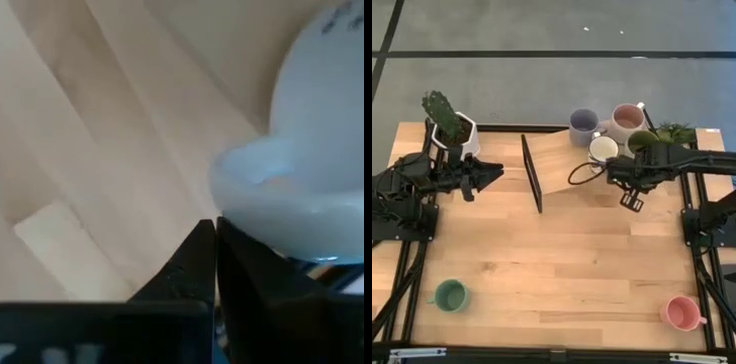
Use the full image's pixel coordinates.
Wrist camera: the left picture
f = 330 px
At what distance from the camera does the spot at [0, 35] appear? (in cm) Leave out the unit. 22.4
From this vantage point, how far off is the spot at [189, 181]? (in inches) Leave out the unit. 11.7
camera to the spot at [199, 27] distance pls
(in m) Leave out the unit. 0.265
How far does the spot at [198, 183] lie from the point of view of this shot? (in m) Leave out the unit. 0.300
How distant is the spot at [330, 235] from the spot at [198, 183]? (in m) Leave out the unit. 0.217
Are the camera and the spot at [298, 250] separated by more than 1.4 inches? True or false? True.
